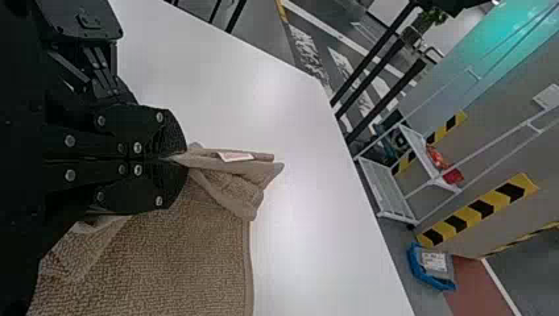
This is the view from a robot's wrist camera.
In terms of depth, which comes first from the camera: the point at <520, 173> or the point at <429, 80>? Tell me briefly.
The point at <520, 173> is the nearer one.
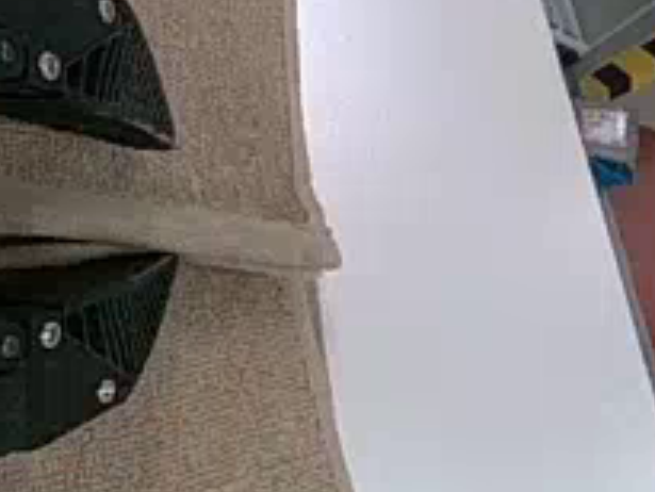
In terms of depth, which comes first from the camera: the point at <624, 4> or the point at <506, 17>? Tell me briefly.
The point at <506, 17> is the nearer one.
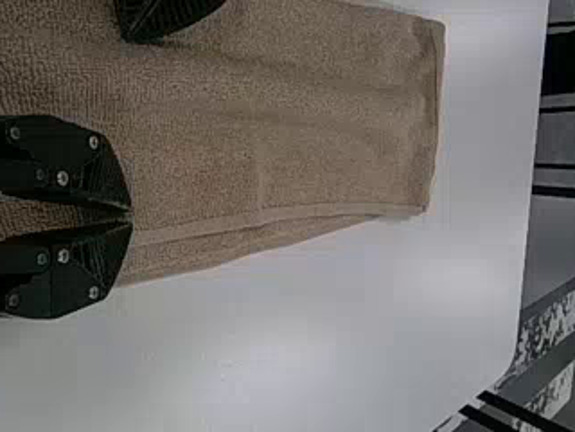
In terms of depth, which comes first from the camera: the point at <112, 278> or the point at <157, 153>? Tell me briefly.
The point at <112, 278> is the nearer one.
